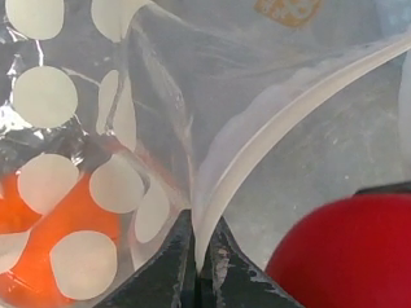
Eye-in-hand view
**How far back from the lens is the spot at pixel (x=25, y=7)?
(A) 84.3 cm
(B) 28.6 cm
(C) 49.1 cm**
B

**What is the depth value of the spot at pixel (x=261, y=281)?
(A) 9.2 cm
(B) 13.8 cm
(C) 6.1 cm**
A

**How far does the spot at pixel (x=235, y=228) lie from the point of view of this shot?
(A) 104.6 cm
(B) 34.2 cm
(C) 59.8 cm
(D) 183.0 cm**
B

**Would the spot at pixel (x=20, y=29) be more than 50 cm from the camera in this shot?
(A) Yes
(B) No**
B

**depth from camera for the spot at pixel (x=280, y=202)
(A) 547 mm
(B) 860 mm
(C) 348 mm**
C

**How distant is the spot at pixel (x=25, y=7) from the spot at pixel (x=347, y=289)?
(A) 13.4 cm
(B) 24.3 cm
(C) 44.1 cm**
B

